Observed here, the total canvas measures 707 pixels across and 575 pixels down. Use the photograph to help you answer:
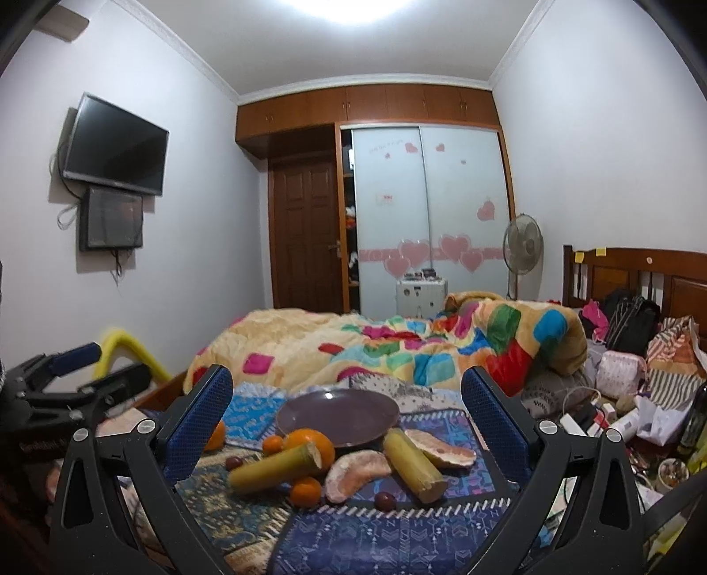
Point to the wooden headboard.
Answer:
[641,274]

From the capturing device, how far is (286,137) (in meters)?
2.313

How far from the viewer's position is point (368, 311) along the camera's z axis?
2290 millimetres

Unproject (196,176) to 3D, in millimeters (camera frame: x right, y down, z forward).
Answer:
(-1120, -879, 1710)

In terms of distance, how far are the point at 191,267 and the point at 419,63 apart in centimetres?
251.3

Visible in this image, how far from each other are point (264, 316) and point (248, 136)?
2.064 m

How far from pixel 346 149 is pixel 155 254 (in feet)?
5.816

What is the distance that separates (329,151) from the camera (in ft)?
8.955

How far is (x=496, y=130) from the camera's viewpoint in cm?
189.8

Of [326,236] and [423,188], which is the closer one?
[423,188]

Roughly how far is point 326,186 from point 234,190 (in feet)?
3.233

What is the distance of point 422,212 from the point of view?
2.145m

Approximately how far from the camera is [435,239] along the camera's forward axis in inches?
84.59

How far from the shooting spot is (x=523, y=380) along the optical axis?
1.841 feet

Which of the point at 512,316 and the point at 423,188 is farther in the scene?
the point at 423,188

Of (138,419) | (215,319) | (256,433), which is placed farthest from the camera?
(215,319)

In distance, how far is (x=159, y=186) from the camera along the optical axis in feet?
4.045

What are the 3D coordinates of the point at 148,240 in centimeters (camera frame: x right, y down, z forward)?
(-114.5, -30.6, 127.2)
